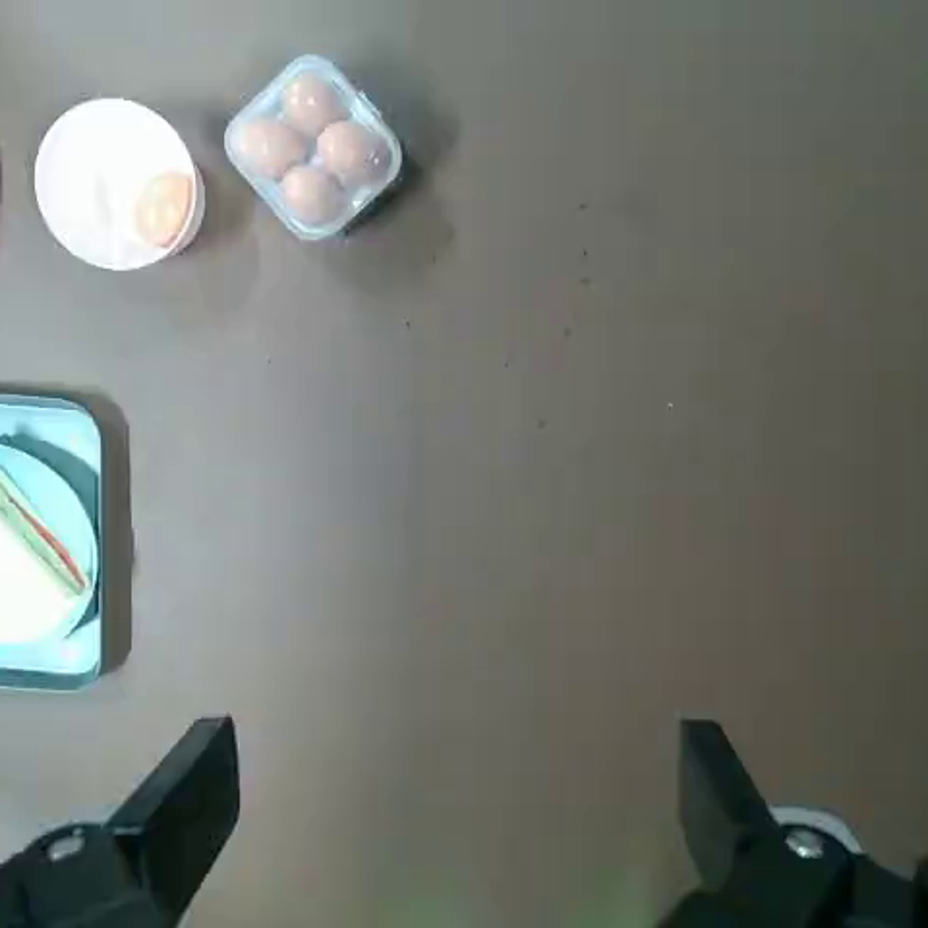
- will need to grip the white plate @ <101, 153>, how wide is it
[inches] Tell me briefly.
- Best guess: 4.7 inches.
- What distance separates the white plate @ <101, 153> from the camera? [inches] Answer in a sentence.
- The camera is 22.1 inches from the white plate @ <101, 153>.
